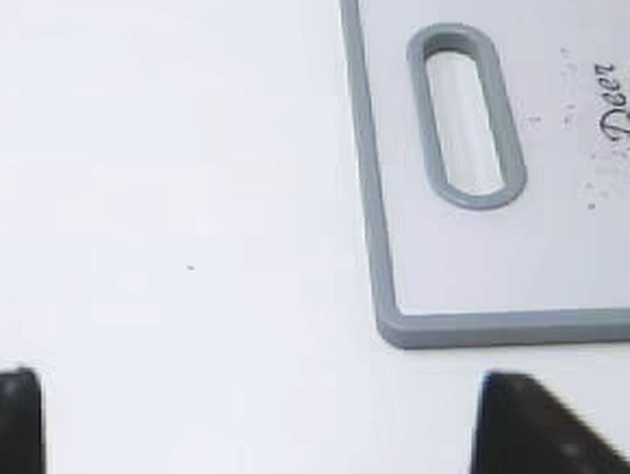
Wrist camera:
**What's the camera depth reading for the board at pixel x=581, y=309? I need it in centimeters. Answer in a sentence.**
The distance between the lens and the board at pixel x=581, y=309 is 40.9 cm.

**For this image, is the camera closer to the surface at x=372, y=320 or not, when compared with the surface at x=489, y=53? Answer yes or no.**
yes

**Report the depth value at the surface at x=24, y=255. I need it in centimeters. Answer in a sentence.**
The depth of the surface at x=24, y=255 is 43.6 cm.

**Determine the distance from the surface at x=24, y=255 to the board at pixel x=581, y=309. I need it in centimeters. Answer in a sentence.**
The estimated distance from the board at pixel x=581, y=309 to the surface at x=24, y=255 is 22.1 cm.

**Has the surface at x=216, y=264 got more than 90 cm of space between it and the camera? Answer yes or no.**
no

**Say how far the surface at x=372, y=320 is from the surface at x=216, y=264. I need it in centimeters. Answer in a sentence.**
The surface at x=372, y=320 and the surface at x=216, y=264 are 6.7 cm apart.

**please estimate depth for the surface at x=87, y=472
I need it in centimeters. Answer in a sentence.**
The surface at x=87, y=472 appears at a camera distance of 37.7 cm.

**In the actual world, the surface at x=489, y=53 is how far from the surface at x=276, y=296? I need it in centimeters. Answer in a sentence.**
The actual distance between the surface at x=489, y=53 and the surface at x=276, y=296 is close to 16.1 cm.

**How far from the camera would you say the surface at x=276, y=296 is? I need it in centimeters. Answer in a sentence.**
In camera coordinates, the surface at x=276, y=296 has a depth of 42.1 cm.

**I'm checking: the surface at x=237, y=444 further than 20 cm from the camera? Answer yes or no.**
yes

